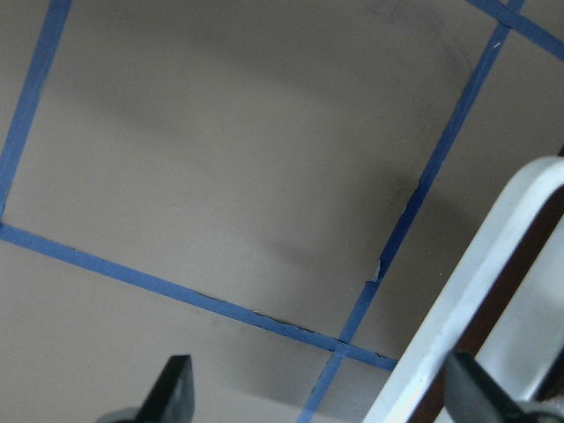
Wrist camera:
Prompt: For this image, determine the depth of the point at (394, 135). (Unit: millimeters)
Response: 264 mm

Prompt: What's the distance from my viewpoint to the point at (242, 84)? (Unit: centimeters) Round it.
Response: 24 cm

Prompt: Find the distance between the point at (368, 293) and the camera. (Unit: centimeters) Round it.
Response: 29 cm

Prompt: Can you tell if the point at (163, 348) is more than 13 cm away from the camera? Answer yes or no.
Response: Yes

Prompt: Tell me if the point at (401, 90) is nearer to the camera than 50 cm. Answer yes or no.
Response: Yes

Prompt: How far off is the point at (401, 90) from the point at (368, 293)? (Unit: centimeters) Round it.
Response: 14 cm

